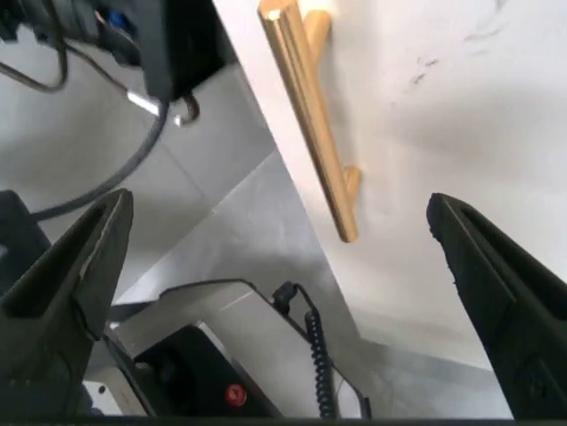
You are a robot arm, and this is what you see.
which is nearer, the point at (124, 111) or the point at (226, 147) The point at (124, 111) is nearer.
Seen from the camera, which is farther off, the point at (272, 252) or the point at (51, 121)? the point at (272, 252)
How far back from the lens is the point at (294, 212)? Answer in cm. 88.4 cm, roughly.
I'm trying to figure out if the point at (169, 310) or the point at (2, 124) is closer to the camera. Which? Should be the point at (2, 124).
What is the distance between the point at (226, 147) and the point at (51, 121), measured point to point? Answer in cm. Best guess: 37.3 cm.
How far do you reckon the point at (2, 124) is from the point at (272, 252)? Answer in cm. ~54.6 cm
